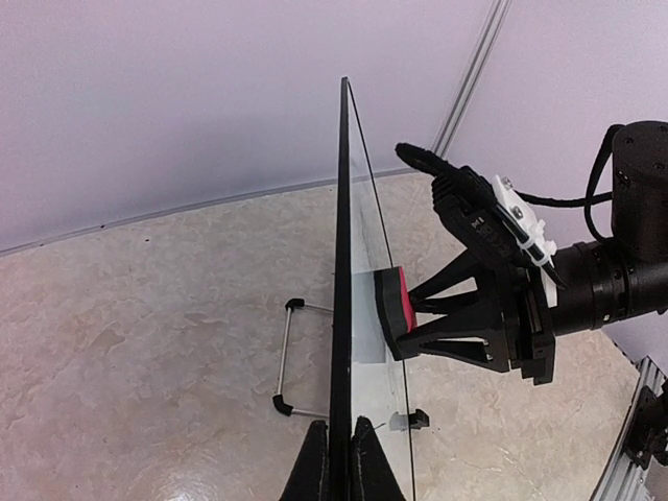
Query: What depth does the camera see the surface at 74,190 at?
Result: 43.6 cm
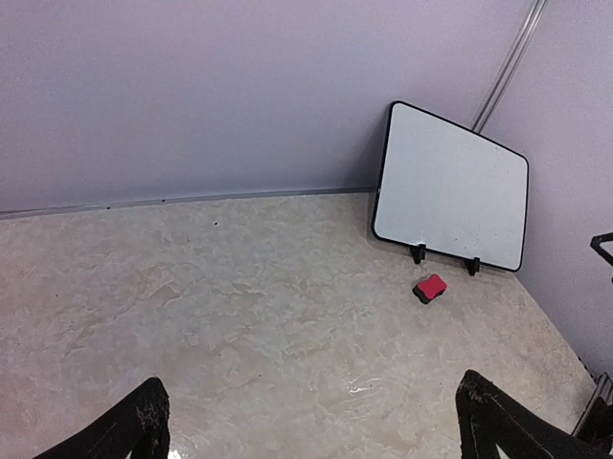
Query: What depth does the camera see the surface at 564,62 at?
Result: 59.6 cm
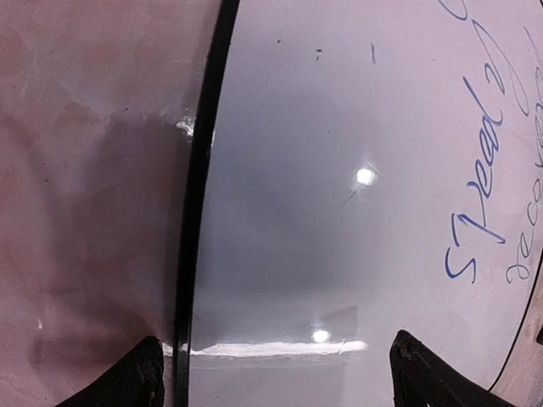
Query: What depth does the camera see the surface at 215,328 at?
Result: 9.8 cm
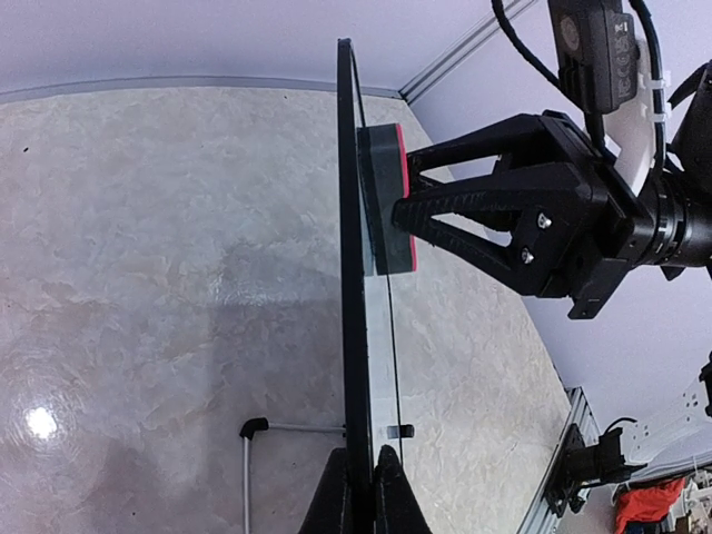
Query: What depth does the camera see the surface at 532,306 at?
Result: 76.2 cm
